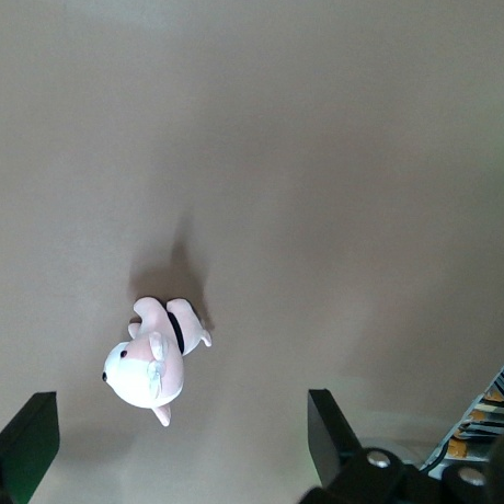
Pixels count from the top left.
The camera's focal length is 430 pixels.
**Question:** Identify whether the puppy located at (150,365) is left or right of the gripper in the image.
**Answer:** left

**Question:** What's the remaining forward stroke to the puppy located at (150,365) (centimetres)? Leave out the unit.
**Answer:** 39.7

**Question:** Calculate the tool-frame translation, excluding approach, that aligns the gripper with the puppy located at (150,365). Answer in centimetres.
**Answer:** left by 6.7, down by 15.4

